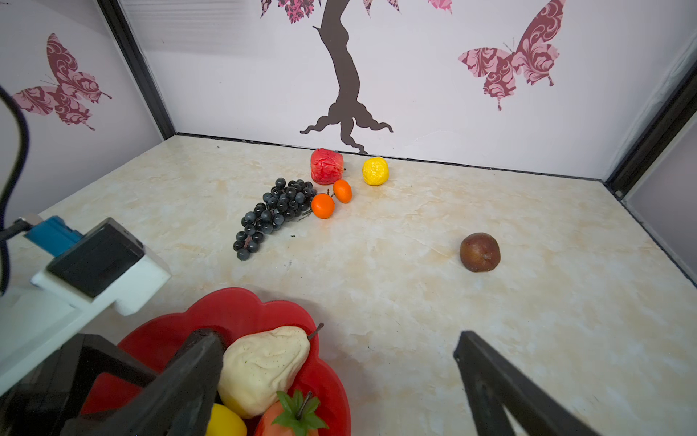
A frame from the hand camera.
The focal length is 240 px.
Operator: How wide is the lemon seen at [376, 170] where the fingers would close on it? (Unit: inches)
Robot: 2.1
Operator: What's the distance between the bowl seen at [231, 311] and the lemon seen at [376, 170]? (Unit: inches)
Robot: 13.5
Operator: Give me the depth of the bowl. (Unit: inches)
Robot: 11.3
Operator: How far off is the lemon seen at [376, 170] from whoever took this picture? (Unit: inches)
Robot: 19.4
